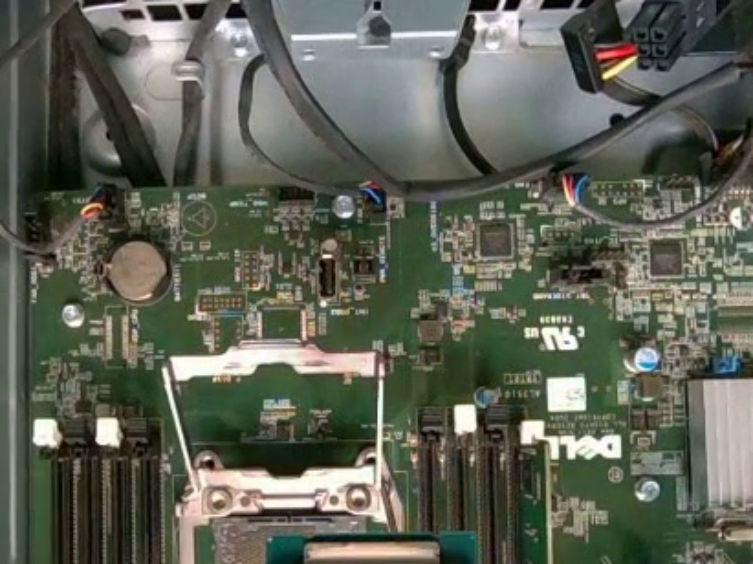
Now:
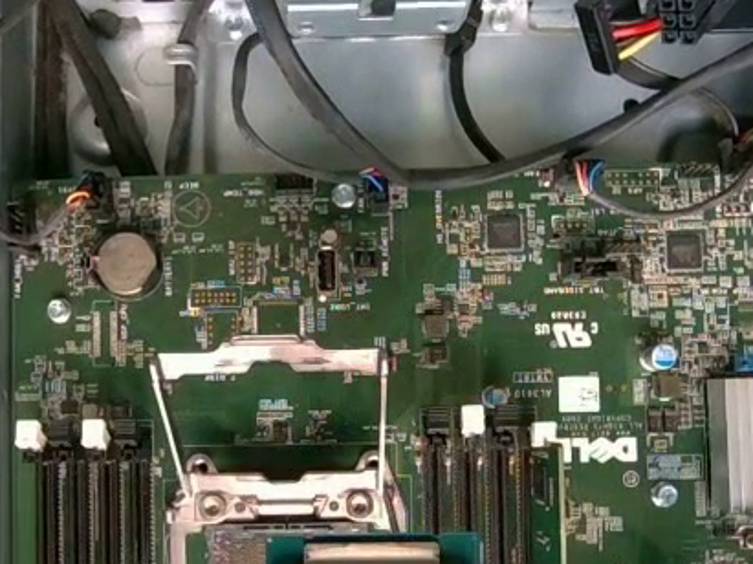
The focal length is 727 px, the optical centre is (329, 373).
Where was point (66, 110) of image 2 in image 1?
[79, 125]
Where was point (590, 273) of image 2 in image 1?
[577, 280]
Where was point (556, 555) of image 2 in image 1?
[543, 546]
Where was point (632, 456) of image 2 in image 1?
[617, 453]
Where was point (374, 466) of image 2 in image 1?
[372, 462]
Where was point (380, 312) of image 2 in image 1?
[377, 316]
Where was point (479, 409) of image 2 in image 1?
[471, 408]
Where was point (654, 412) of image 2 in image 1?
[638, 412]
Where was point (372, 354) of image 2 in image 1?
[370, 357]
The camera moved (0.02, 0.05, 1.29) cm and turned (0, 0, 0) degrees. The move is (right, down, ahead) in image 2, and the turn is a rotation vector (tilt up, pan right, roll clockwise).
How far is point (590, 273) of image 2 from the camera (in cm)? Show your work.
Match in image 1: (577, 280)
Lens distortion: small
Corrected for the turn = (577, 280) rotated by (0, 0, 0) degrees = (577, 280)
Parallax in x = 577 − 590 = -13 px
Pixels from centre = 577 − 329 = 248 px
Depth = (focal length × move right − pixels from centre × move ahead) ÷ parallax = (727 × 0.02 − 248 × 1.29) ÷ (-13) = (14.54 − 319.92) ÷ (-13) = -305.38 ÷ (-13) = 23.5 cm
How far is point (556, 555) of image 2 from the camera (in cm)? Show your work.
Match in image 1: (543, 546)
Lens distortion: small
Corrected for the turn = (543, 546) rotated by (0, 0, 0) degrees = (543, 546)
Parallax in x = 543 − 556 = -13 px
Pixels from centre = 543 − 329 = 214 px
Depth = (focal length × move right − pixels from centre × move ahead) ÷ parallax = (727 × 0.02 − 214 × 1.29) ÷ (-13) = (14.54 − 276.06) ÷ (-13) = -261.52 ÷ (-13) = 20.1 cm
